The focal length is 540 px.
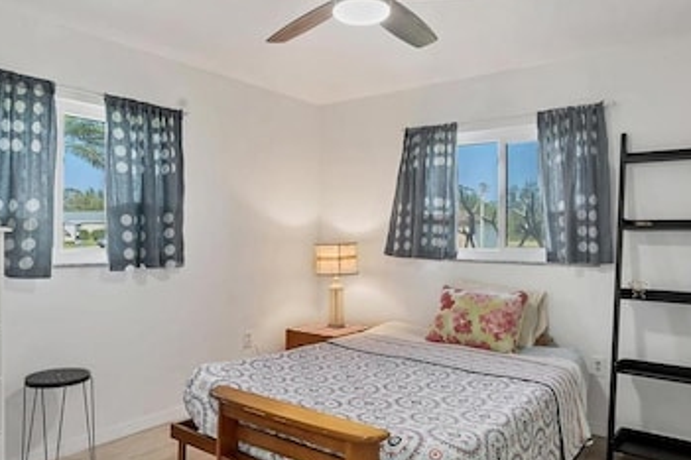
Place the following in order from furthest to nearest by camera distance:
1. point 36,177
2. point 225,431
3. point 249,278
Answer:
point 249,278
point 36,177
point 225,431

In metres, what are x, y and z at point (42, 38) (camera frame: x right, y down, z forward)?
(-1.70, -1.07, 2.99)

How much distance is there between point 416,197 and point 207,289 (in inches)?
67.3

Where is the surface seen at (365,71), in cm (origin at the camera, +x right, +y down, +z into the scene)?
(14, -115, 393)

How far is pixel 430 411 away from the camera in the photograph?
2.19m

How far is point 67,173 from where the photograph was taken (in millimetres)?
3192

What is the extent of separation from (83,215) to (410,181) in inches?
91.3

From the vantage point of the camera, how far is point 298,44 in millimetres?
3387

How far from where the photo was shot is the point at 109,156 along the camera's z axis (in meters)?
3.27

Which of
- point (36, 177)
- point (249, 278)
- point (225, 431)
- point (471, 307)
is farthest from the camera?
point (249, 278)

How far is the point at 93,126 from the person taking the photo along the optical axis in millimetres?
3311

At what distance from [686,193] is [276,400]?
263 centimetres

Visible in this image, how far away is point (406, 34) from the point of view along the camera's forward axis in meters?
2.49

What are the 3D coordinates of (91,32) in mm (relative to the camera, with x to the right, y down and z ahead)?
(-1513, -1171, 3178)

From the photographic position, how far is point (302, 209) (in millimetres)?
4642

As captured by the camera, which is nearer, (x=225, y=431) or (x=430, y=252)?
(x=225, y=431)

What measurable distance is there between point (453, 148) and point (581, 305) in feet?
4.61

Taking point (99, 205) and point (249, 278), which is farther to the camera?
point (249, 278)

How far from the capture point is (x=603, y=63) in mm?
3462

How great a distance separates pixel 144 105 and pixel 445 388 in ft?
8.22

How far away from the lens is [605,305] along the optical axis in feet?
11.2

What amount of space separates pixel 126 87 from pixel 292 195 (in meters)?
1.61

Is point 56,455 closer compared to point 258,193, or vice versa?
point 56,455
